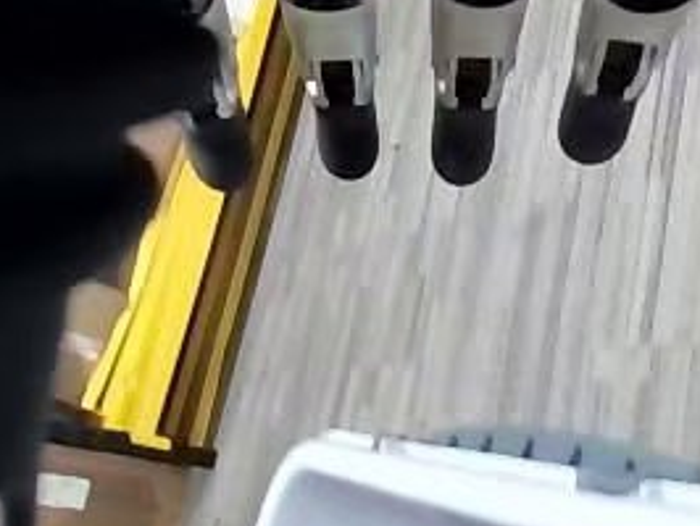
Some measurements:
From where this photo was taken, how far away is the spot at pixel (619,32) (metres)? About 0.13 meters
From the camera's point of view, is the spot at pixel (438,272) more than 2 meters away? No
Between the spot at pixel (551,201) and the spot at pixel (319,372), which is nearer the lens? The spot at pixel (551,201)
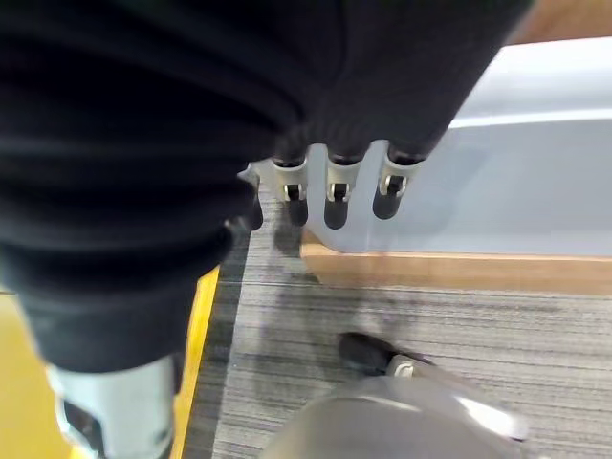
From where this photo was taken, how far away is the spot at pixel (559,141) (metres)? About 0.17 meters
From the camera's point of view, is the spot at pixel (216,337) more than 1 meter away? No
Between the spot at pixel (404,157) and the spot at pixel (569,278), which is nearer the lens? The spot at pixel (404,157)
